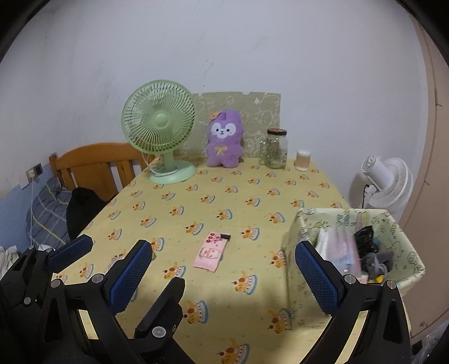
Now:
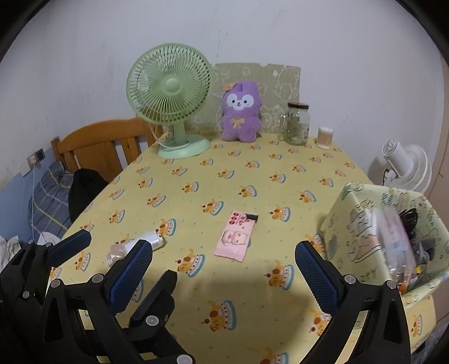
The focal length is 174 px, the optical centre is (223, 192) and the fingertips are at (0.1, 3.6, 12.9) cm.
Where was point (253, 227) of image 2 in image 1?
[226, 245]
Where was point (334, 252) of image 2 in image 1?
[289, 266]
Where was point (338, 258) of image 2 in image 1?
[291, 271]
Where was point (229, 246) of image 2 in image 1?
[205, 260]
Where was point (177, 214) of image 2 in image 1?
[165, 234]
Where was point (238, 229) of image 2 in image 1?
[212, 247]
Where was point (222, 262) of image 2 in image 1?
[199, 272]
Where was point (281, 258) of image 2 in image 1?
[246, 270]
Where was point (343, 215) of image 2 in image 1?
[294, 235]
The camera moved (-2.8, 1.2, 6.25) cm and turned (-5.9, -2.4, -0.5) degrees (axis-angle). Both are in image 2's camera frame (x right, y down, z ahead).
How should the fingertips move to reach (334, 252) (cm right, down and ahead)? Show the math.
Match in image 1: (289, 266)
Lens distortion: too large to triangulate
Depth by eye ≈ 17.1 cm
Right of the camera ≈ 13.5 cm
Down from the camera ≈ 7.3 cm
Offset = (right, down, depth) − fingertips = (13.5, 7.3, 17.1) − (0.1, 3.6, 12.9) = (13.4, 3.7, 4.2) cm
Is that point where the fingertips would close? no
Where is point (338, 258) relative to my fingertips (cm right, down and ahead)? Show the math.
Match in image 1: (291, 271)
Lens distortion: too large to triangulate
Depth by eye ≈ 15.5 cm
Right of the camera ≈ 13.2 cm
Down from the camera ≈ 7.4 cm
Offset = (right, down, depth) − fingertips = (13.2, 7.4, 15.5) − (0.1, 3.6, 12.9) = (13.1, 3.8, 2.6) cm
Is that point where the fingertips would close? no
